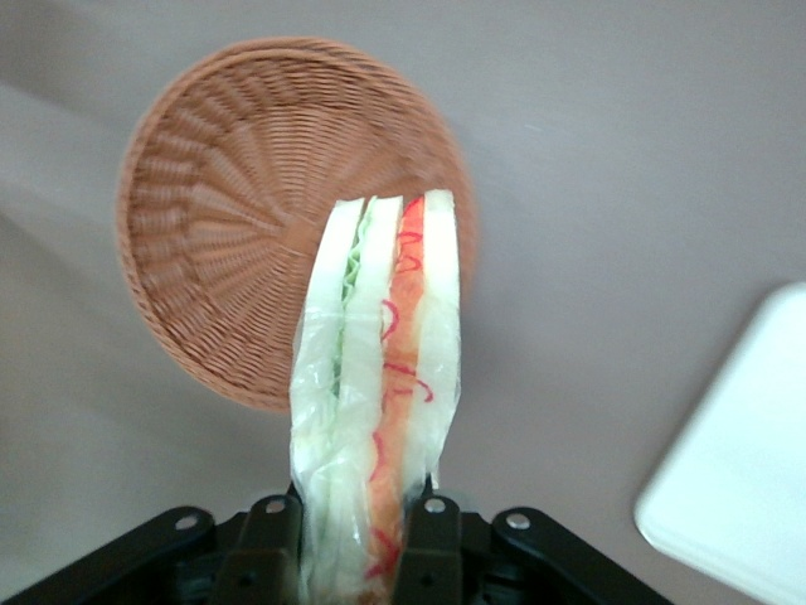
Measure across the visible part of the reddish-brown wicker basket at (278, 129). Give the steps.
Physical size ≈ 28.8 cm
Opposite edges: (137, 304), (434, 111)
Size in pixels = √((434 - 137)² + (304 - 111)²) = 354 px
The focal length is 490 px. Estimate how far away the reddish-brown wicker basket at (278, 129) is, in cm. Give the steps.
Depth = focal length · physical size / size in pixels = 490 · 28.8 / 354 = 39.9 cm
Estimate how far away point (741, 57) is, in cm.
38.1
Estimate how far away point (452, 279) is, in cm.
14.6
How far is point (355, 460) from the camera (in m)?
0.12
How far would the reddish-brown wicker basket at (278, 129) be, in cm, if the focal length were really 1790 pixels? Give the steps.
Depth = focal length · physical size / size in pixels = 1790 · 28.8 / 354 = 145.6 cm
